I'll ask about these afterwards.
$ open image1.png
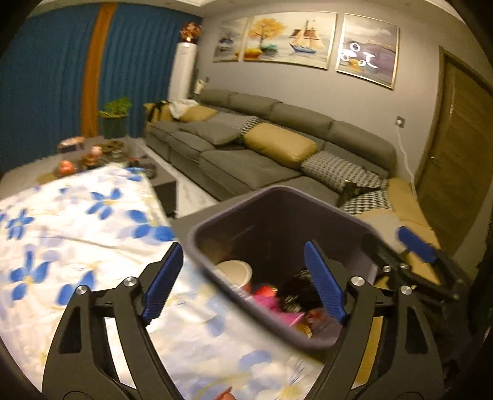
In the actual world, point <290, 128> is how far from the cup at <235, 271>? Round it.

6 feet

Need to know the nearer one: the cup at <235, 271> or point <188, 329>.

Point <188, 329>

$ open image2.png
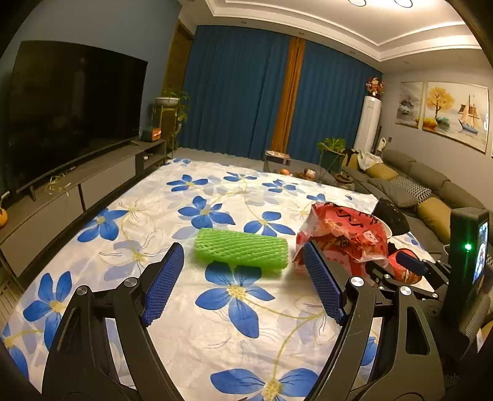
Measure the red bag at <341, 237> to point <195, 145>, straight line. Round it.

11 feet

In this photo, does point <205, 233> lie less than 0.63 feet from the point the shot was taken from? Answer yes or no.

No

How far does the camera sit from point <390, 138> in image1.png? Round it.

4 feet

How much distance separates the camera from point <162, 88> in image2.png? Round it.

7 feet

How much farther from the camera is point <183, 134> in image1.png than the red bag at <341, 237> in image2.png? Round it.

5 feet

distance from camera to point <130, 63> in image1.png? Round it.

7 feet

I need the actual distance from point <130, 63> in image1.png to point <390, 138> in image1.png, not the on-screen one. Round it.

12 feet

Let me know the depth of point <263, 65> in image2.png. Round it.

9 feet

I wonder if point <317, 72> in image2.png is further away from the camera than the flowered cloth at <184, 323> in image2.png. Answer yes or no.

Yes

